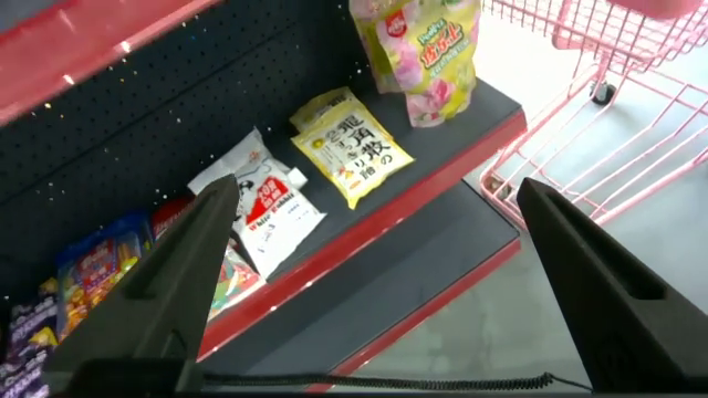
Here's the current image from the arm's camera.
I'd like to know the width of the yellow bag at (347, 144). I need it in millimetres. approximately 133 millimetres
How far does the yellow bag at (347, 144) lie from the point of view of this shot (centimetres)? approximately 62.8 centimetres
